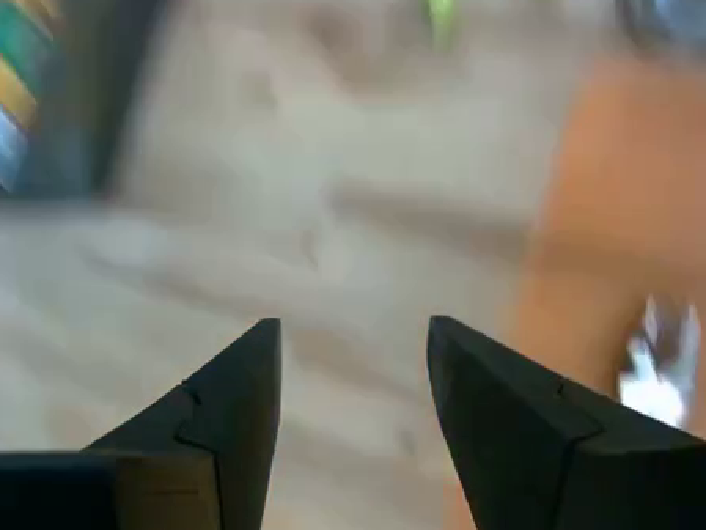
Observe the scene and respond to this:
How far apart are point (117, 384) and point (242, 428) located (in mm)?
275

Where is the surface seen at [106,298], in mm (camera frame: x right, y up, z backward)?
(-152, -20, -306)

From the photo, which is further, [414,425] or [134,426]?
[414,425]

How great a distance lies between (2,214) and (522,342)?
33.1cm

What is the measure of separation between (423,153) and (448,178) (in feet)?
0.06

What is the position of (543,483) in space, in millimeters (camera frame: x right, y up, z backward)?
(25, -29, -70)

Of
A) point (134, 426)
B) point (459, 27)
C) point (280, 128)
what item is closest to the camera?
point (134, 426)

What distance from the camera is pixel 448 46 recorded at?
0.25 meters

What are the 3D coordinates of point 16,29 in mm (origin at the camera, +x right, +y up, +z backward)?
(-186, 131, -266)

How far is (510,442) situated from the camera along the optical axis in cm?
7.8

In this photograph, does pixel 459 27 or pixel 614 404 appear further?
pixel 459 27

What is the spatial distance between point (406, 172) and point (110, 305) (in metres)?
0.20

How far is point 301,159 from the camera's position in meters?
0.27

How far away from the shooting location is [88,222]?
1.008 ft

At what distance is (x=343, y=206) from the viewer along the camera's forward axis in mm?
264

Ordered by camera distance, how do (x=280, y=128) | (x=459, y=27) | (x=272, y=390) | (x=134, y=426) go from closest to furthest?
(x=134, y=426) → (x=272, y=390) → (x=459, y=27) → (x=280, y=128)

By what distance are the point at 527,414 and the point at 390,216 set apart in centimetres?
19.0

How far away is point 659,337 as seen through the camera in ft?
0.75

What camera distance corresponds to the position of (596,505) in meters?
0.06

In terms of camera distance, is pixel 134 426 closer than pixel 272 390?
Yes

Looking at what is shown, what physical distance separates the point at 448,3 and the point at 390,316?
15.3 centimetres

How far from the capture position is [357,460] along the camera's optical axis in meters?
0.27

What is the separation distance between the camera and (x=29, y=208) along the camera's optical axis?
0.31 metres
